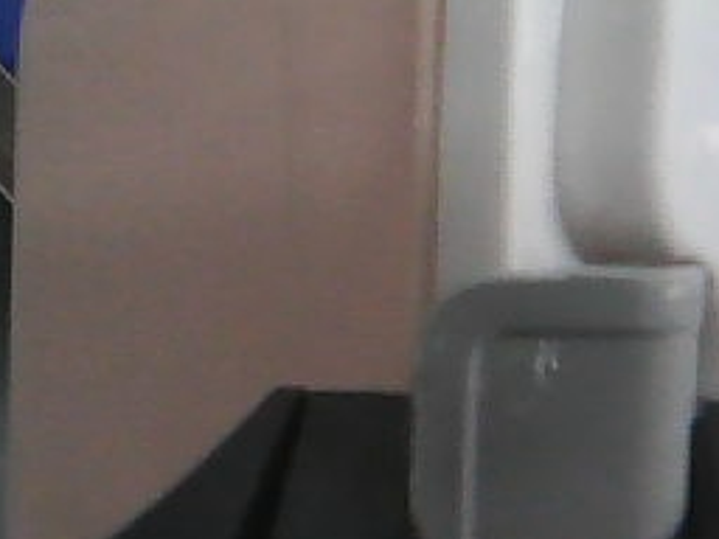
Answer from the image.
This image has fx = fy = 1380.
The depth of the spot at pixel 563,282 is 0.104 m.
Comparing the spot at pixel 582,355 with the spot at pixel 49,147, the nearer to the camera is the spot at pixel 582,355.
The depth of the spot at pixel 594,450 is 0.099 m.
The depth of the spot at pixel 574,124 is 0.116 m.
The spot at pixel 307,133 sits 0.141 m from the camera.
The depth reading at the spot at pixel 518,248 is 0.117 m.
